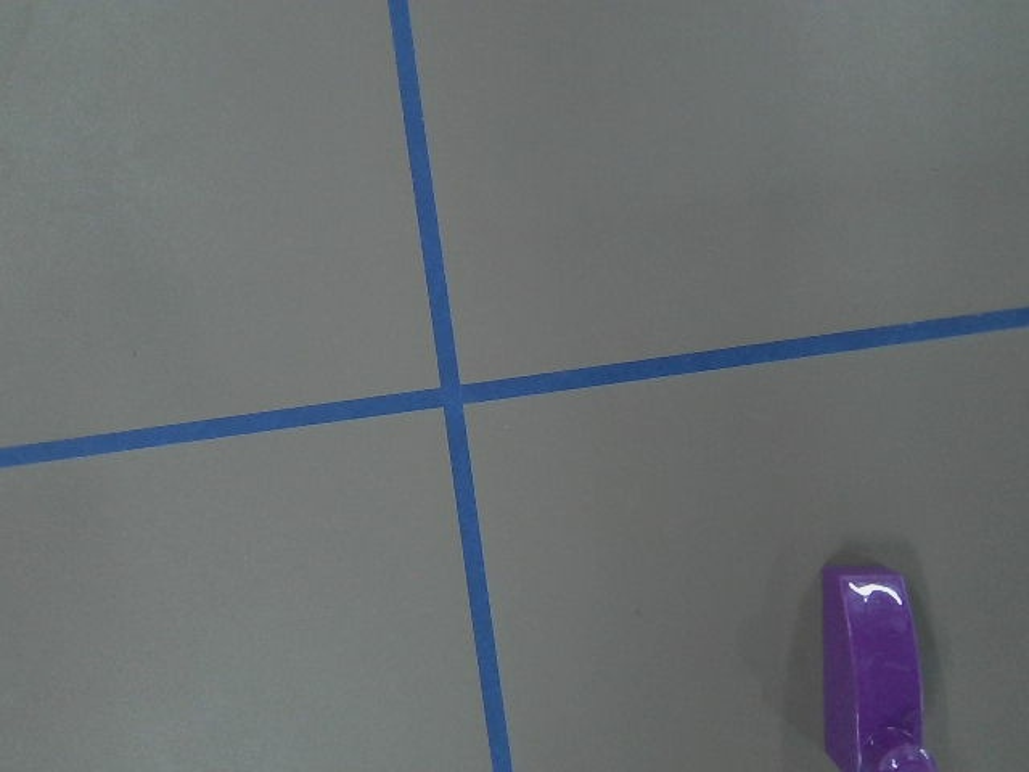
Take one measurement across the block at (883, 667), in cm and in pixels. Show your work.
Real span ≈ 4.4 cm
Opposite edges: (824, 669), (921, 667)
Span in the image = sqrt((921 - 824)^2 + (669 - 667)^2) = 97 px
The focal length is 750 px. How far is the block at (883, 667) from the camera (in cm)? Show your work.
Distance = focal length * real span / span in the image = 750 * 4.4 / 97 = 34.0 cm
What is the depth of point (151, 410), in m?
0.39
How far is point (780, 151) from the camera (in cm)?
38.3
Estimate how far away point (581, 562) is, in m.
0.38
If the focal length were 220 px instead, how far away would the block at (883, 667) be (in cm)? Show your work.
Distance = focal length * real span / span in the image = 220 * 4.4 / 97 = 10.0 cm
